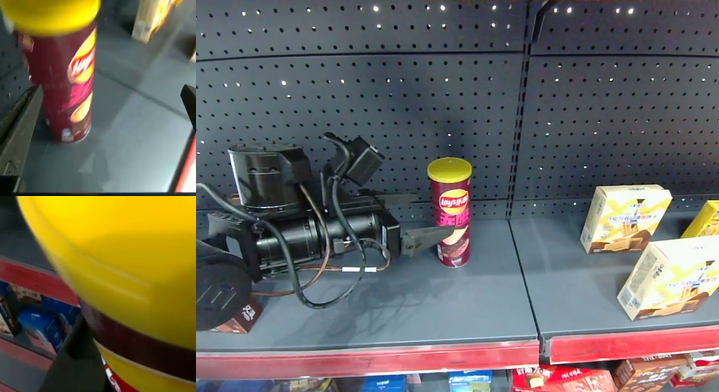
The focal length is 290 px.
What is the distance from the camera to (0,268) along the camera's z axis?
0.58 metres

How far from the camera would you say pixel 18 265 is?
21.24 inches

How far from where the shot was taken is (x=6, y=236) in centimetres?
59.0

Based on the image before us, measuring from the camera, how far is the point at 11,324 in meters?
0.91

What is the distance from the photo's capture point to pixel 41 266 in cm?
50.3

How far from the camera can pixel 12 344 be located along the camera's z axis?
91.7 centimetres

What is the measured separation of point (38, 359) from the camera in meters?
0.88
